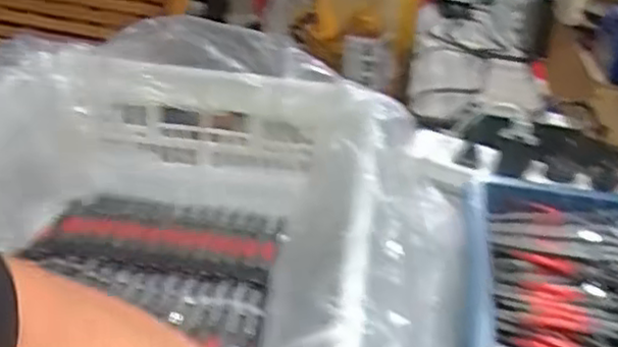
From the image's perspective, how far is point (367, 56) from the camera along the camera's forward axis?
1141mm

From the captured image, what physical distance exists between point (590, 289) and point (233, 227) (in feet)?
1.135

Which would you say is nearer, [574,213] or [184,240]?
[574,213]

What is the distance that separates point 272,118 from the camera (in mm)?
722

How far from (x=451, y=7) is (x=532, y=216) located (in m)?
0.813

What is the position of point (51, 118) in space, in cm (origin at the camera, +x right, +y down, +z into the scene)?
(-25.0, -5.4, 71.3)

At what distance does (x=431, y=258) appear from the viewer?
21.78 inches

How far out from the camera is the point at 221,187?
76.5 centimetres

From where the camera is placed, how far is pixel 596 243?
521 millimetres

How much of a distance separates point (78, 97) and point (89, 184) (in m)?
0.115

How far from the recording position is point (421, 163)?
28.03 inches

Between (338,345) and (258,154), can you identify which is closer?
(338,345)

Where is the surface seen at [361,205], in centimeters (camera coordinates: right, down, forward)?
(3.5, 2.1, 48.0)

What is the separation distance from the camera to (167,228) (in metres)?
0.714

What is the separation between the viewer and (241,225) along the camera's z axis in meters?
0.721

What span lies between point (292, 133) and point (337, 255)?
0.284 m

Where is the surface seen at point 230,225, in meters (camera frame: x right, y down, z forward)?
(-0.076, 0.051, 0.715)

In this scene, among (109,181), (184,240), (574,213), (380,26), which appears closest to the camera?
(574,213)

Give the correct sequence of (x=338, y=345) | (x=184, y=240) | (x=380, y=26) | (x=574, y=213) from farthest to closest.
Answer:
(x=380, y=26) → (x=184, y=240) → (x=574, y=213) → (x=338, y=345)

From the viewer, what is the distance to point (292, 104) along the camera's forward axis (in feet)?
2.310

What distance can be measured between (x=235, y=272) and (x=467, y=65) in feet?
1.827

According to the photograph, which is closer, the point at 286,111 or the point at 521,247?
the point at 521,247

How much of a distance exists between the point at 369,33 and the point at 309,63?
0.449 meters
